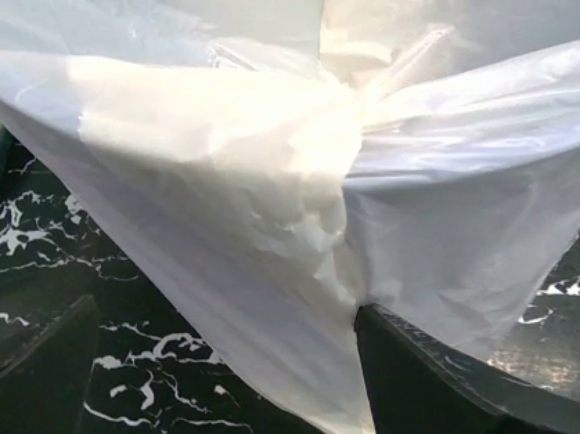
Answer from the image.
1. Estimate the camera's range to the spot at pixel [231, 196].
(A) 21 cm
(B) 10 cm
(B)
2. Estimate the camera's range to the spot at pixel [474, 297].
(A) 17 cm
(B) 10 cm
(A)
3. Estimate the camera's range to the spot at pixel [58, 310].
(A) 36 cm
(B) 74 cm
(A)
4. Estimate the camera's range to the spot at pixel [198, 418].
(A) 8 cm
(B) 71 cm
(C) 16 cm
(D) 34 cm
(D)
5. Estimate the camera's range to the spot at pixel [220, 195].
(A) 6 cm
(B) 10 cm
(B)
